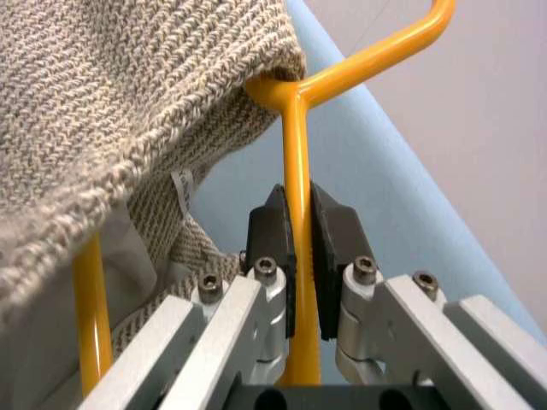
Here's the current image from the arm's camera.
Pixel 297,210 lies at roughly 0.12 metres from the camera.
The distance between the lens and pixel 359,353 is 0.09 metres.
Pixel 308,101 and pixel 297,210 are 0.04 metres apart.
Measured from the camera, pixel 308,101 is 0.13 metres away.
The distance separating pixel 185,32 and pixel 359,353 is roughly 0.12 metres.
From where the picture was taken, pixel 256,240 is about 0.10 metres away.
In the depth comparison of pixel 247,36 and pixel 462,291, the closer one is pixel 247,36.
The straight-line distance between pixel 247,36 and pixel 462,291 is 0.43 metres.
